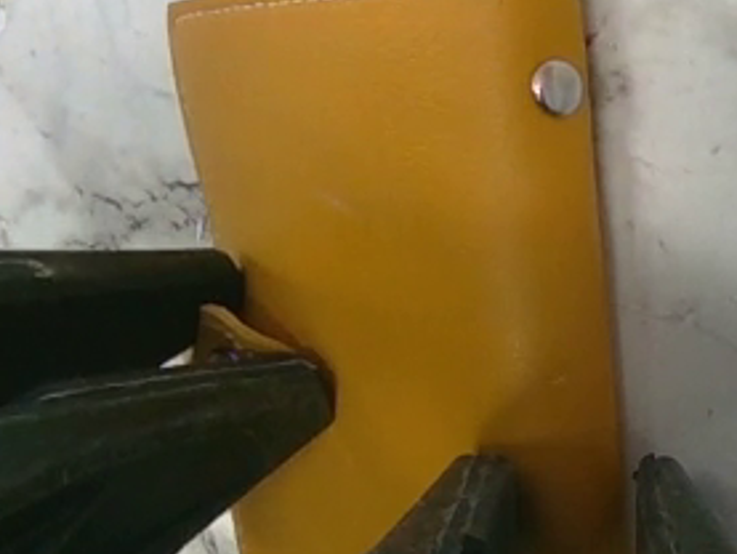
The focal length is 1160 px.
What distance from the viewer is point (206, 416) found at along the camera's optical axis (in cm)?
15.2

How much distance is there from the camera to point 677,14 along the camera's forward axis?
0.13 m

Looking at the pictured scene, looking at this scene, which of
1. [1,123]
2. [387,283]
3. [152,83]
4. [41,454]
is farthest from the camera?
[1,123]

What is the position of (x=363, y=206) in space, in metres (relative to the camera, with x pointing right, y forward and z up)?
(0.000, 0.155, 0.009)

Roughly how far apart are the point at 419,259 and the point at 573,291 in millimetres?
21

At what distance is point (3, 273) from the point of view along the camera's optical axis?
0.495 feet

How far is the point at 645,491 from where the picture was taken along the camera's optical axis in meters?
0.12

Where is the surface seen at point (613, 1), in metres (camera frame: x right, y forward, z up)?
(0.030, 0.138, 0.033)

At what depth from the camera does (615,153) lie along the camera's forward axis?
14.2 centimetres

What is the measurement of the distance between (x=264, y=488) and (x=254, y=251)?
0.04m

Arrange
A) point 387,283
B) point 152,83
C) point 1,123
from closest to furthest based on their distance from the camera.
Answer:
point 387,283 < point 152,83 < point 1,123

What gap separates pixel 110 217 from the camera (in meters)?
0.24

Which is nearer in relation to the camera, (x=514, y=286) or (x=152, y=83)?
(x=514, y=286)

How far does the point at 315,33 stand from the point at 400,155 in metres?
0.02

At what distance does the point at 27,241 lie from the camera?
0.892 ft

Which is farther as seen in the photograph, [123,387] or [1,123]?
[1,123]

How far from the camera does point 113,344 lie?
16.5 centimetres

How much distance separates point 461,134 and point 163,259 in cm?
4.9

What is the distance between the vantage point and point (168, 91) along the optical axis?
216mm

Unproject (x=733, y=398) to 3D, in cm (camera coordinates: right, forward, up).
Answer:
(4.4, 13.5, -1.5)

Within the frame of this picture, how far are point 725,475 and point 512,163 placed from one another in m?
0.05

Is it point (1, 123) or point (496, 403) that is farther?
point (1, 123)

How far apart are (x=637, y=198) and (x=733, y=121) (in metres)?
0.02
